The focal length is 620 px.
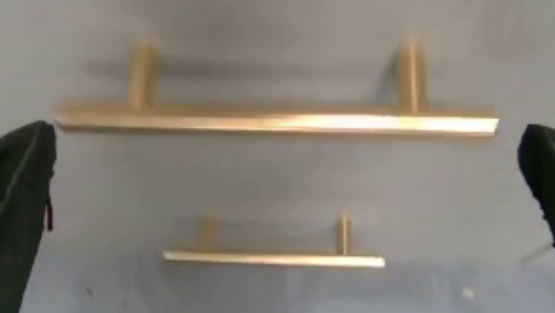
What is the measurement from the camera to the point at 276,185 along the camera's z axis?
13.92 inches

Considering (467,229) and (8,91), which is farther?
(467,229)

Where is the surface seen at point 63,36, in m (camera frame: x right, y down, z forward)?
(-0.077, -0.043, 0.217)

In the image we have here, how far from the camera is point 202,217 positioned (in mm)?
412

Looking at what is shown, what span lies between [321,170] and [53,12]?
17.4 cm

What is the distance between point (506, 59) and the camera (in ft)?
0.74

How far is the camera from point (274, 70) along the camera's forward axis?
23.7cm

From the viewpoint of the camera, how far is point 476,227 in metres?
0.43

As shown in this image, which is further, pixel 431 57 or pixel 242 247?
pixel 242 247

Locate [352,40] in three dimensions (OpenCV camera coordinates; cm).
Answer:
(2.6, -4.1, 21.6)

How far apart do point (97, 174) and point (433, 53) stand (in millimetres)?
211

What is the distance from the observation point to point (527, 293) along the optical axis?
58.6 centimetres

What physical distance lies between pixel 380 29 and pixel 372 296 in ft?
1.37

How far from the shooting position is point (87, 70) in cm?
23.9

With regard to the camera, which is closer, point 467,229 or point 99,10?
point 99,10

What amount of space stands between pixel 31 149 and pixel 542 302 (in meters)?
0.57

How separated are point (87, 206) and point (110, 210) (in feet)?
0.05

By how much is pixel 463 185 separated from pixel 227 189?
135mm

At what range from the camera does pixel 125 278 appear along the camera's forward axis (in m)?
0.59

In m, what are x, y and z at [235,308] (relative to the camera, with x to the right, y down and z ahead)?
(-0.041, 0.143, 0.582)

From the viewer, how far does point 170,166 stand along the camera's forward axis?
33.4 centimetres
